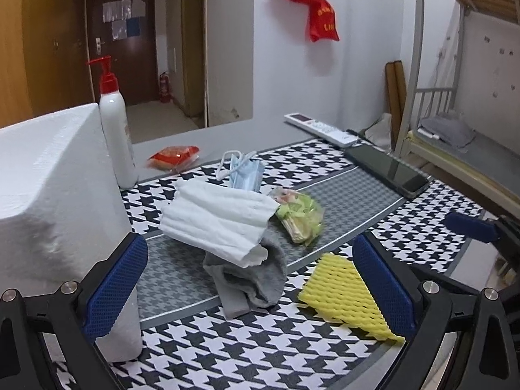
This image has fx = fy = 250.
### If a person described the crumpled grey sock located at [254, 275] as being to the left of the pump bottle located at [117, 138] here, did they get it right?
no

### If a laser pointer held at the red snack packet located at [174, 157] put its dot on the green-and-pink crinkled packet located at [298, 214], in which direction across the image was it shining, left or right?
right

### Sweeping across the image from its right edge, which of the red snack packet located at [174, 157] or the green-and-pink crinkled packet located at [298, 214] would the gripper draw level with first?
the green-and-pink crinkled packet

